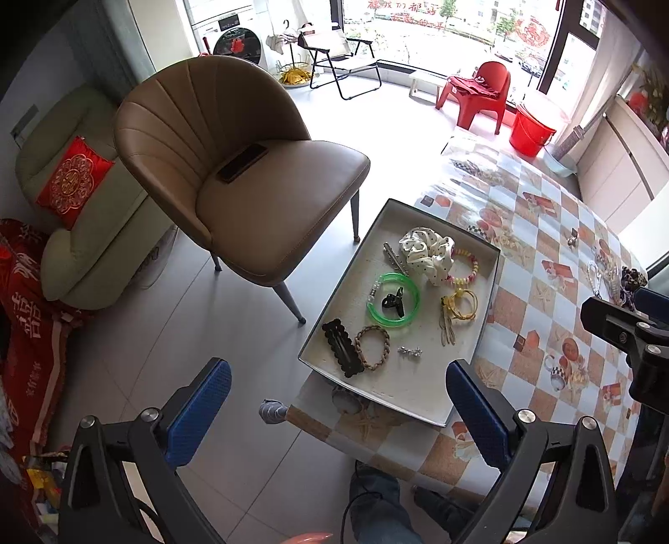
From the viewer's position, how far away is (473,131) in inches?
55.45

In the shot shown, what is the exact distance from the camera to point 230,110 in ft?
2.02

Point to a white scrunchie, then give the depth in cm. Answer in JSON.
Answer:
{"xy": [426, 251], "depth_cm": 35.3}

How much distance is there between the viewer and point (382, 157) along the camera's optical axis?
1.30m

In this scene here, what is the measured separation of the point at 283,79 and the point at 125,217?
1965mm

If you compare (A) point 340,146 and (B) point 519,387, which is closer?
(B) point 519,387

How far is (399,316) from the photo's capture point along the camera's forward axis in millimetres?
358

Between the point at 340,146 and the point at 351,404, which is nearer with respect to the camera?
the point at 351,404

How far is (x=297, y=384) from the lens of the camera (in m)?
0.87

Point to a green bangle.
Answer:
[416, 301]

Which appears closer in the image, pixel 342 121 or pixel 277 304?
pixel 277 304

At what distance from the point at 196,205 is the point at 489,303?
761mm

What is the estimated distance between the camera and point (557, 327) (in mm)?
338

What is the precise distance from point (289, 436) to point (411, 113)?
201.7 centimetres

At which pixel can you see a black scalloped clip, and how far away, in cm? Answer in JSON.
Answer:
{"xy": [341, 347], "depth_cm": 34.4}

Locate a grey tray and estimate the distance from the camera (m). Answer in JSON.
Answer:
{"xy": [425, 321], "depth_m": 0.356}

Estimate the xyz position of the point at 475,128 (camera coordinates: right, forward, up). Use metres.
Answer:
(1.005, 1.422, 1.142)

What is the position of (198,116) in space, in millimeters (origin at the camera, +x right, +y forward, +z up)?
(-421, 573, 513)

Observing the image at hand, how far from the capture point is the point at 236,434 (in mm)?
798

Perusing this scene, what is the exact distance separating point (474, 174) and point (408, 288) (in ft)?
1.12

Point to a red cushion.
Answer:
(73,180)

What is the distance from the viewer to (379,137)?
1.37 metres

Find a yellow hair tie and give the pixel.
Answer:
(458, 305)
